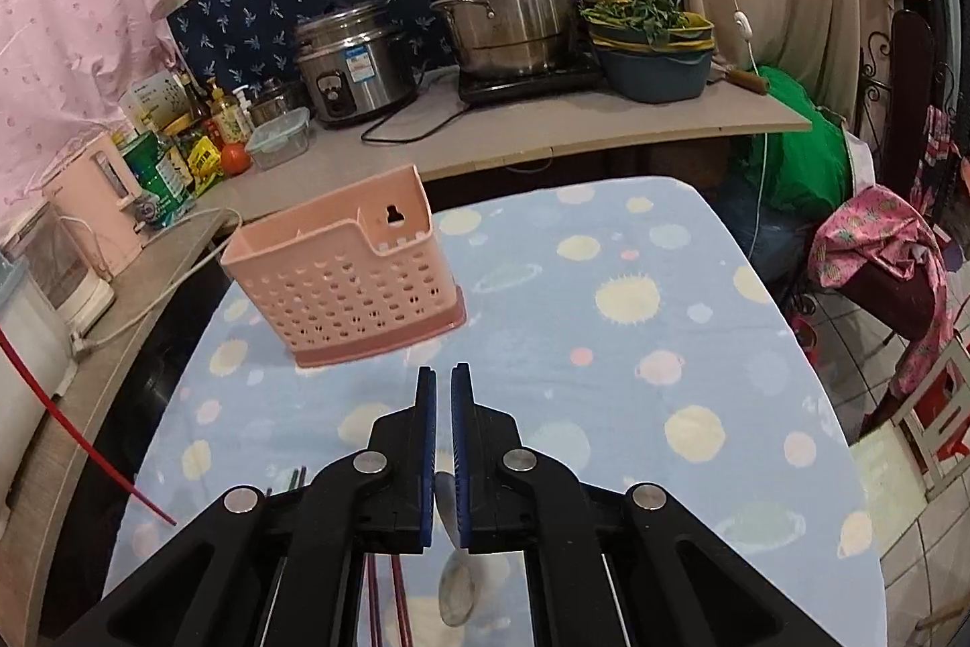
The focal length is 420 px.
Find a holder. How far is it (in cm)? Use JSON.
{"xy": [345, 280], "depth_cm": 34.0}
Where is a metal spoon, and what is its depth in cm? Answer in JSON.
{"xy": [457, 585], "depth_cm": 21.7}
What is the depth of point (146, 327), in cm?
45.6
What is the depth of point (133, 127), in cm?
86.2
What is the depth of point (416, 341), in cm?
39.1
